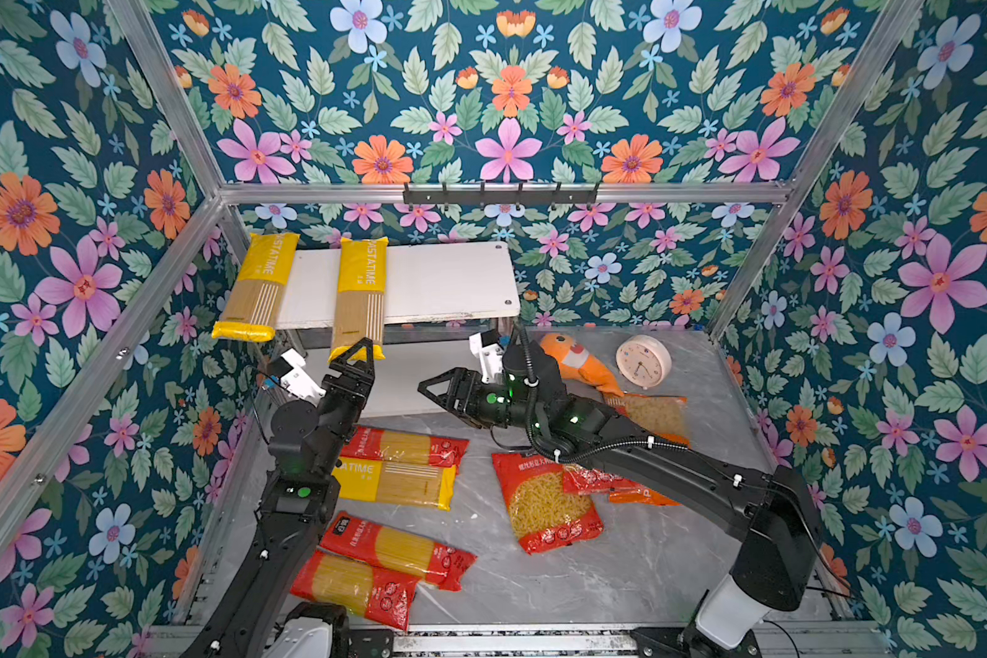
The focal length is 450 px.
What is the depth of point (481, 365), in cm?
67.9
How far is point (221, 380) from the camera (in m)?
1.014
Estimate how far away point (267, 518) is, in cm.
54.4
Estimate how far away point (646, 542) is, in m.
0.878
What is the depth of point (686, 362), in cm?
116.1
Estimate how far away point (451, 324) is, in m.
1.263
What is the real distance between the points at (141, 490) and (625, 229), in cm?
108.8
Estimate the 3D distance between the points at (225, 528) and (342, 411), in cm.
48.9
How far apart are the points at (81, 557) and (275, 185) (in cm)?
73.6
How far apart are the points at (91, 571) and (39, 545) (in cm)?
10.9
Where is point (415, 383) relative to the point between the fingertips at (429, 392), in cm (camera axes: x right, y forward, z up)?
-1.8, -2.8, 1.5
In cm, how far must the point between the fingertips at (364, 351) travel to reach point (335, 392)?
10.3
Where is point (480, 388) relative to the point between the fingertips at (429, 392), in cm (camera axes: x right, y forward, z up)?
8.1, -6.4, 0.8
